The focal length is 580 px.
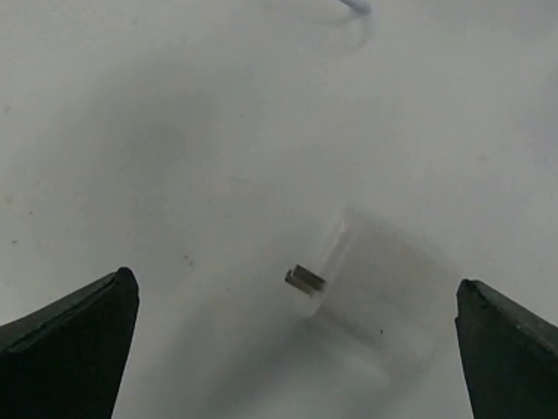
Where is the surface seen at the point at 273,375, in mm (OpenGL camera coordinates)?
(-2, -74, -260)

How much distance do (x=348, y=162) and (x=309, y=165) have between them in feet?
0.07

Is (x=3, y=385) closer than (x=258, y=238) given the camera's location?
Yes

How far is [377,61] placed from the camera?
1.048ft

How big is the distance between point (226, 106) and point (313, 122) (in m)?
0.04

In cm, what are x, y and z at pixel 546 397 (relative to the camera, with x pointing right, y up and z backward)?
(4.2, -2.9, -8.7)

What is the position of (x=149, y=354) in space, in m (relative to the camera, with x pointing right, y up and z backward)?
(-0.055, -0.062, -0.250)

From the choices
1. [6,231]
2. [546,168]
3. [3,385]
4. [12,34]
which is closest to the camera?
[3,385]

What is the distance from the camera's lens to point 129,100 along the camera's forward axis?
280 millimetres

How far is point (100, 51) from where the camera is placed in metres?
0.28

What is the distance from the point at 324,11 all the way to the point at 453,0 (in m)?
0.09

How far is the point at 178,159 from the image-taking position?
27.7 centimetres

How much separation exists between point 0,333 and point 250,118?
0.20 metres

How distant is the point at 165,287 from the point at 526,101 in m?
0.23

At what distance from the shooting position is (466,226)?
305 millimetres

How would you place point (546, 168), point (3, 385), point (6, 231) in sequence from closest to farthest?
point (3, 385)
point (6, 231)
point (546, 168)

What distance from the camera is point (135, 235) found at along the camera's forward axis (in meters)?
0.26

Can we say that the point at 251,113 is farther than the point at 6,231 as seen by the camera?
Yes

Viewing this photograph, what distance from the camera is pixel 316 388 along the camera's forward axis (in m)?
0.26

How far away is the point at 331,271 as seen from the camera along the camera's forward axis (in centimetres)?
27.9

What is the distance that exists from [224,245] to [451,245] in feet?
0.39

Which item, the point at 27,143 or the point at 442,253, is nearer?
the point at 27,143

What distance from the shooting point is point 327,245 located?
0.927ft
